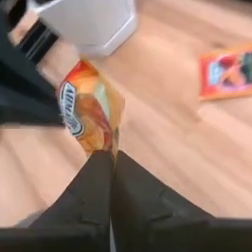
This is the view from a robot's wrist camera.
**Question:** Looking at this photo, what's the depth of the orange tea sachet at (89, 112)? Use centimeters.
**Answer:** Roughly 12.3cm.

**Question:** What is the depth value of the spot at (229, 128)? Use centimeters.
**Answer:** Roughly 36.7cm.

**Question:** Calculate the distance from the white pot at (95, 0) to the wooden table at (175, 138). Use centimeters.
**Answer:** Roughly 21.1cm.

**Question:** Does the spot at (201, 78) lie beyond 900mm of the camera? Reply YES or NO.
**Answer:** NO.

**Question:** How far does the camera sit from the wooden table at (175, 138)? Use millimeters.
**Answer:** Roughly 392mm.

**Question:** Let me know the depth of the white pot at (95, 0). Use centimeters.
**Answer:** Roughly 40.7cm.

